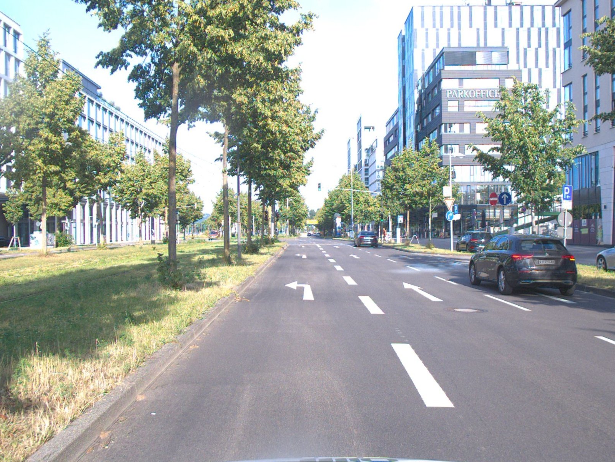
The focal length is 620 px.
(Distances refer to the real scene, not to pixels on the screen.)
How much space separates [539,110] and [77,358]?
2106 centimetres

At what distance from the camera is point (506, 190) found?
27.5 m

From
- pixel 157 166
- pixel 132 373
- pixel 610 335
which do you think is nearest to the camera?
pixel 132 373

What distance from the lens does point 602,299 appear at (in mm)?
14261

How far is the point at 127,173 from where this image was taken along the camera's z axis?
52.0 metres

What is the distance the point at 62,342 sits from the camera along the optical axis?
7452 mm

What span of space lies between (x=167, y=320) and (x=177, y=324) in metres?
0.52

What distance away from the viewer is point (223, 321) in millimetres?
10331

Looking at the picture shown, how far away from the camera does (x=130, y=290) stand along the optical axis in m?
14.1

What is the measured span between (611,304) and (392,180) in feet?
132

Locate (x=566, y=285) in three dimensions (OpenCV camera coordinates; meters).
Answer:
(5.69, 1.13, 13.57)

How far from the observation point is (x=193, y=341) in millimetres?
8189

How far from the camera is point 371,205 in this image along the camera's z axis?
73.4 meters

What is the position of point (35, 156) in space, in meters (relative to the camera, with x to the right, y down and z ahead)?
(-13.73, -3.56, 31.52)

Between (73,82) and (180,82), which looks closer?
(180,82)

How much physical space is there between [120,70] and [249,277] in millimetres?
6425

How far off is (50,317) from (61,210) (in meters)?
55.8

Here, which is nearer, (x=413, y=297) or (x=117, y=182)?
(x=413, y=297)

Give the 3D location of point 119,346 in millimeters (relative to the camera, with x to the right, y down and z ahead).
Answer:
(-2128, 1242, 7070)

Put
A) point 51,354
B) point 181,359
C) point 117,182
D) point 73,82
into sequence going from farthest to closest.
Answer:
point 117,182 > point 73,82 > point 181,359 > point 51,354

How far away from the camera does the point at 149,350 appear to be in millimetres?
6934

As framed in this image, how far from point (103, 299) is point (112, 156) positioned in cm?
3254

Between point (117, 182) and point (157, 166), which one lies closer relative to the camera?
point (117, 182)
